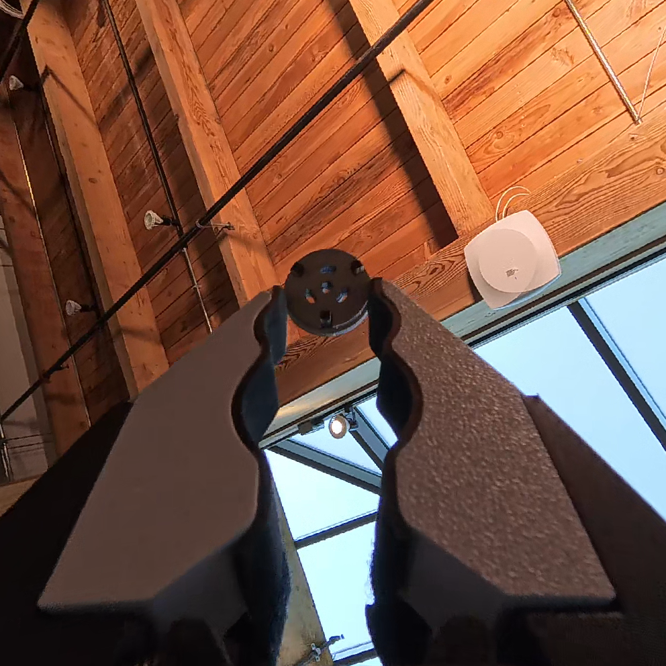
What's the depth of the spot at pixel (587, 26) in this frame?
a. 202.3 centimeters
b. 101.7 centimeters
a.
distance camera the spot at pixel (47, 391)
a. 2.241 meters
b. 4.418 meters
b.
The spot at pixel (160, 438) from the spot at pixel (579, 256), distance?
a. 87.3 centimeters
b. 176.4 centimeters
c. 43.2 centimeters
b.
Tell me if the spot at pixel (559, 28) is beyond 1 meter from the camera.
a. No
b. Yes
b.
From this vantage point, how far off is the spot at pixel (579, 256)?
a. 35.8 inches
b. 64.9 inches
b.
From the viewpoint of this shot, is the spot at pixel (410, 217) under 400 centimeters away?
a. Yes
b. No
a.
